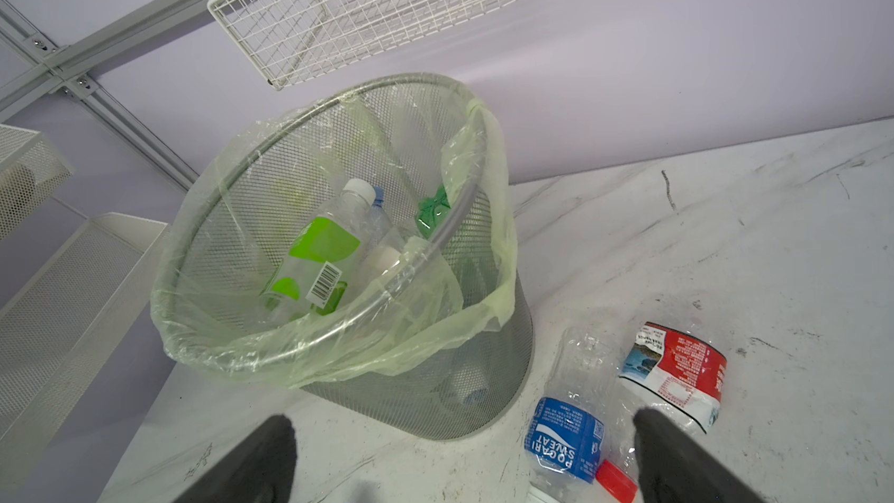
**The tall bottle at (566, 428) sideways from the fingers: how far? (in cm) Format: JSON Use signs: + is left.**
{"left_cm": -9.2}

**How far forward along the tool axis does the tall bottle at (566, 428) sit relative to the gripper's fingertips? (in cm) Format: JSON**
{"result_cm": 14.4}

